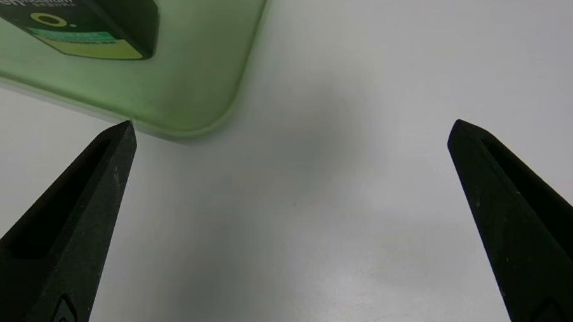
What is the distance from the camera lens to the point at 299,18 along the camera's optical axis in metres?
0.252

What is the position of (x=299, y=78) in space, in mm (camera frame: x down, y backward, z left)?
(-50, -250, -7)

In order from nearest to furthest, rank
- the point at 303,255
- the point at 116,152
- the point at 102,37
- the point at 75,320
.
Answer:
1. the point at 75,320
2. the point at 116,152
3. the point at 102,37
4. the point at 303,255

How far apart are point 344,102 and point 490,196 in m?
0.155

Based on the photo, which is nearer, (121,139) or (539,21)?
(121,139)

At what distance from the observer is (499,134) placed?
24.7 cm

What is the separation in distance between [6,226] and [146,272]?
0.311 ft

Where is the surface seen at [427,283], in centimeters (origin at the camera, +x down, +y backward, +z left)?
(6.9, -24.1, -7.9)

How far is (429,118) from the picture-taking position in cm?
24.8

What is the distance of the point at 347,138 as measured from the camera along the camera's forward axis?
0.247m

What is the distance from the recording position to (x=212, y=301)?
0.240 m

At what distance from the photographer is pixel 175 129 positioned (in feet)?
0.807

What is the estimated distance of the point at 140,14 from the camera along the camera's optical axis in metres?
0.216

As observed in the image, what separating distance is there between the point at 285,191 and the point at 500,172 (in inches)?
6.16

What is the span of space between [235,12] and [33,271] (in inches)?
8.46

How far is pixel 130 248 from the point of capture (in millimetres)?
243

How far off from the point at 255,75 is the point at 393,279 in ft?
0.473

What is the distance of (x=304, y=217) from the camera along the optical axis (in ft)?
0.800

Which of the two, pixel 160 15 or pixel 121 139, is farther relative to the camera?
pixel 160 15

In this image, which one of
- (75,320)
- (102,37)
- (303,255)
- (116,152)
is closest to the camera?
(75,320)

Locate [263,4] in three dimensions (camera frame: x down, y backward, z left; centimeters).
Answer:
(-9.6, -25.0, 1.5)

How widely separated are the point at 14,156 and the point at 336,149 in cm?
20.1

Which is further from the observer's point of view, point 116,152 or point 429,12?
point 429,12
